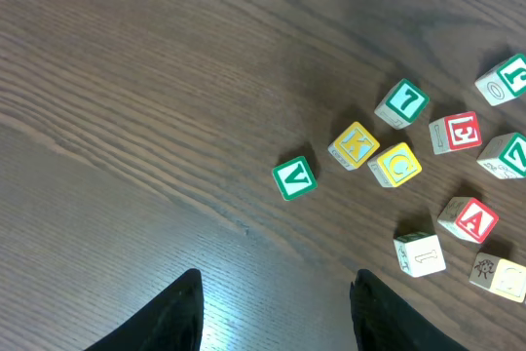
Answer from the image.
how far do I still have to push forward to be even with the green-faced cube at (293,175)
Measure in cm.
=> 17.1 cm.
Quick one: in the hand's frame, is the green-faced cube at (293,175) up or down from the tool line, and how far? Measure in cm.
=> 4.6 cm down.
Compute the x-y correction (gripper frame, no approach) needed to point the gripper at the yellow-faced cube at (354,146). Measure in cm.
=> 6.8 cm to the right and 2.5 cm down.
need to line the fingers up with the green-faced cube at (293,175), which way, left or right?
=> Right.
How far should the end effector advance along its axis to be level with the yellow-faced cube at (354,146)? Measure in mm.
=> 184 mm.
